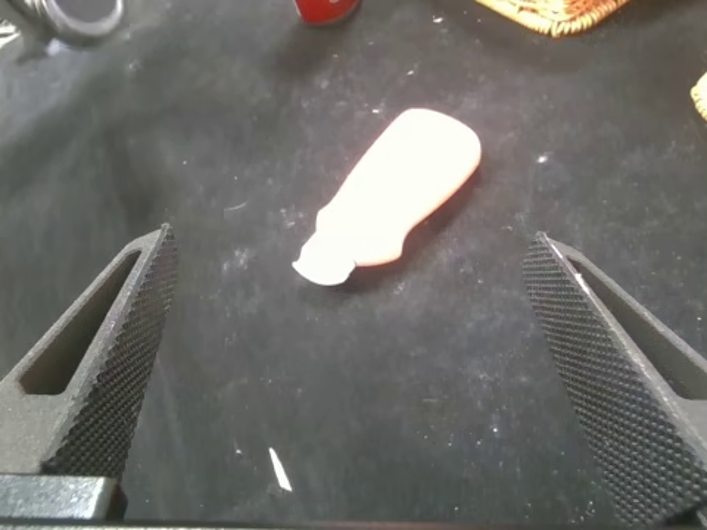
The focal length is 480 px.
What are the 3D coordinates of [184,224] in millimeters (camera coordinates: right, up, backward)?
(-119, 29, -328)

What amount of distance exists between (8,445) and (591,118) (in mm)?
297

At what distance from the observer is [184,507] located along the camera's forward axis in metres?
0.227

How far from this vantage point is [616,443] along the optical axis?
9.5 cm

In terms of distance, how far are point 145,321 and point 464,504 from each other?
0.156 m

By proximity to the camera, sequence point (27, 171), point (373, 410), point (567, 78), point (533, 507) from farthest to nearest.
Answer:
point (27, 171)
point (567, 78)
point (373, 410)
point (533, 507)

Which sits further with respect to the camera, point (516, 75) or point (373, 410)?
point (516, 75)

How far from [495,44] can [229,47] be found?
0.780 feet

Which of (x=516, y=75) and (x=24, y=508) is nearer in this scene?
(x=24, y=508)

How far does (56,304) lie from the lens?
0.327 metres

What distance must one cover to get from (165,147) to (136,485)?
0.258m

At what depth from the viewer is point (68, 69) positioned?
0.510 meters

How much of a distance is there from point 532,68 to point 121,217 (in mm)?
305

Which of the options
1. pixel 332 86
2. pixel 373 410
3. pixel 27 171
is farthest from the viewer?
pixel 27 171

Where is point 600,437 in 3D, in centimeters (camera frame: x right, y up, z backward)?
(5.0, -3.5, -10.1)

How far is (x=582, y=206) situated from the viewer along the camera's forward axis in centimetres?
24.9

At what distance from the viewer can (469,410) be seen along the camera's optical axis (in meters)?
0.214

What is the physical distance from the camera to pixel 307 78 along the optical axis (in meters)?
0.371

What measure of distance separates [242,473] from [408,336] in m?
0.105

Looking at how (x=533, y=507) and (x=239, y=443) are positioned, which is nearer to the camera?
(x=533, y=507)

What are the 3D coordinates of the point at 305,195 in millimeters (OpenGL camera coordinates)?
(-31, 45, -309)

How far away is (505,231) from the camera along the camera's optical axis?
0.831ft

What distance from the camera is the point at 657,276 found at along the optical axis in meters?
0.221
